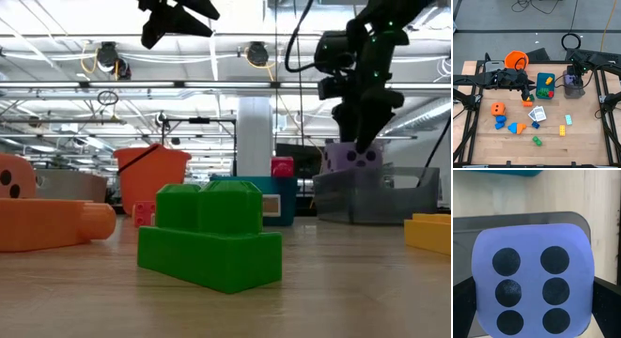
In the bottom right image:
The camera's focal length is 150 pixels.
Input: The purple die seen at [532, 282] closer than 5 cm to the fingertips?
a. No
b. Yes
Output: b.
